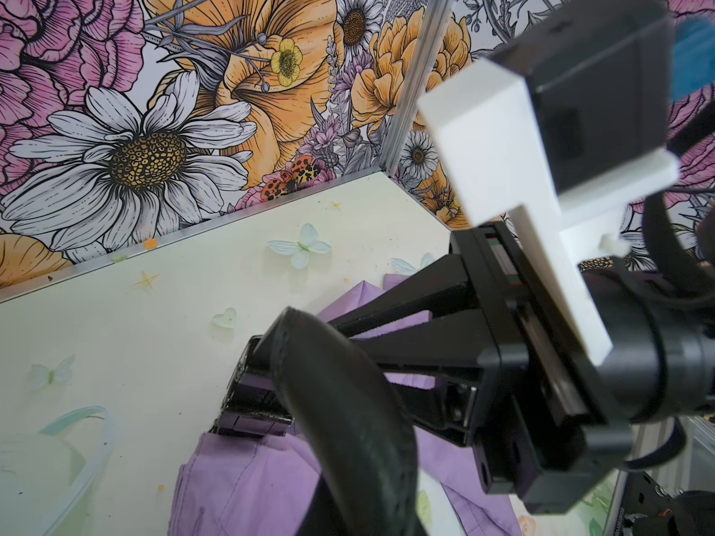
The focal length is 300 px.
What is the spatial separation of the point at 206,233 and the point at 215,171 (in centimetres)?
10.6

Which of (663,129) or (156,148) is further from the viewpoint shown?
(156,148)

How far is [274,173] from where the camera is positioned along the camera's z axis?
623 mm

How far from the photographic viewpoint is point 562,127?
61 mm

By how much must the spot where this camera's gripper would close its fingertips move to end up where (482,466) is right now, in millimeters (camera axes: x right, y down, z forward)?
(48, 27, 25)

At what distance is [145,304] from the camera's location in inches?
17.75

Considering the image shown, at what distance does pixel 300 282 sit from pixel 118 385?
271 millimetres

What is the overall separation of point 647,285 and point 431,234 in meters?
0.601

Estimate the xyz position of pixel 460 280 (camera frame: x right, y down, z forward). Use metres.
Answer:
(0.043, 0.005, 0.126)

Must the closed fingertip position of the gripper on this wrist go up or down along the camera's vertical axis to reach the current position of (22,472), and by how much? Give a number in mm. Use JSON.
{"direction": "down", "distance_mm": 146}

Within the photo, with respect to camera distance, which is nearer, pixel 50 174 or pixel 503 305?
pixel 503 305

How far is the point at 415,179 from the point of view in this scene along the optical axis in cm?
83.8

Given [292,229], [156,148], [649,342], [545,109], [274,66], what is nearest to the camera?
[545,109]

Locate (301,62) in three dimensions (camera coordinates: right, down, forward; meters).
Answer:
(-0.094, -0.327, 0.502)

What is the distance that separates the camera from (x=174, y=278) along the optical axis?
486mm

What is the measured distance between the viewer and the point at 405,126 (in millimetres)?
785

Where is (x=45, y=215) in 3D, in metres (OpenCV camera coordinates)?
(-0.412, -0.066, 0.405)

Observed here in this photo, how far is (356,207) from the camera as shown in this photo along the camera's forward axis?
701mm

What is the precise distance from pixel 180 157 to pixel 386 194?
1.483 feet

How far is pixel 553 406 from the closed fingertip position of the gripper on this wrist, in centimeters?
6.0

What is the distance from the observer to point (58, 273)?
458 millimetres

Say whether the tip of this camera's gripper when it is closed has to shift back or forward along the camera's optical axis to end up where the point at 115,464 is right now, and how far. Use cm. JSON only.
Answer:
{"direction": "forward", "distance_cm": 24.1}

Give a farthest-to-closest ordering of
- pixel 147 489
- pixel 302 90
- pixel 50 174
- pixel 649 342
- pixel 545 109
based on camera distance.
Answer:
pixel 302 90
pixel 50 174
pixel 147 489
pixel 649 342
pixel 545 109

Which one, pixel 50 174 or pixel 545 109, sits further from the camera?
pixel 50 174

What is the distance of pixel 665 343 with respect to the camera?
0.105 meters

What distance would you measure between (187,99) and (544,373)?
51.4 cm
